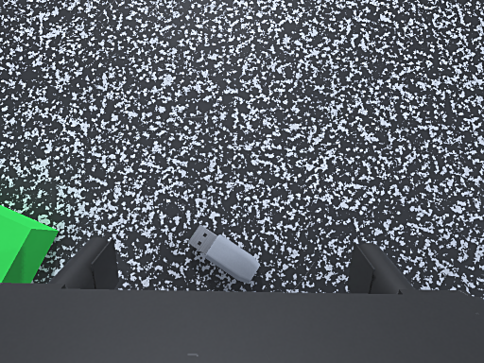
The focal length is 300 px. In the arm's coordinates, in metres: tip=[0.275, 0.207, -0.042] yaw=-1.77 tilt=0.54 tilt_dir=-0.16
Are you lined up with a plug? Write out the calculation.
Plug: at (225, 254)
Where the gripper would land: (235, 259)
Gap right in the image ≈ -0.005 m
Gap up in the image ≈ 0.002 m
Image right, in the arm's axes = (cos(yaw), sin(yaw)) = (cos(-1.77), sin(-1.77)) = (-0.198, -0.980)
Image up, in the arm's axes = (-sin(yaw), cos(yaw)) = (0.980, -0.198)
Move = gap right × image right + gap up × image up = -0.005 × (-0.198, -0.980) + 0.002 × (0.980, -0.198) = (0.003, 0.005) m
New position = tip + move = (0.275, 0.207) + (0.003, 0.005) = (0.278, 0.212) m
Length of the move = √(0.003² + 0.005²) = 0.006 m
Lined up (within 0.02 m)? 0.006 < 0.02, so yes
